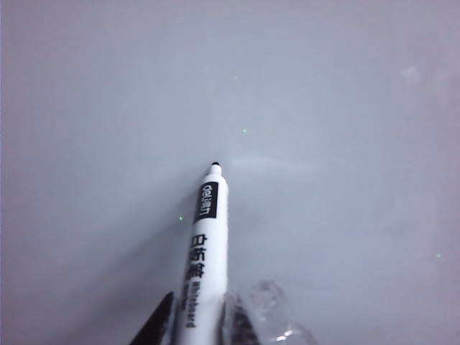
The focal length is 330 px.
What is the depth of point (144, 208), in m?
0.192
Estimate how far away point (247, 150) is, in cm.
17.2
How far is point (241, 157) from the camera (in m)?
0.174
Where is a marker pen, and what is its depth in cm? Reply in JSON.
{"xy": [200, 305], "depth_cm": 9.2}
